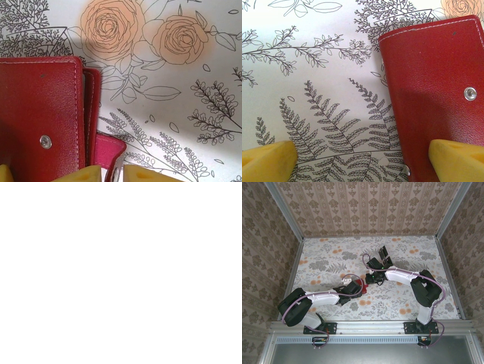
How much approach distance remains between the fingertips and the card holder at x=35, y=119?
Options: 1.0 inches | 1.8 inches

1.8 inches

In which lateral direction, left or right, does the card holder at x=35, y=119 sit relative to the gripper?
Options: left | right

left

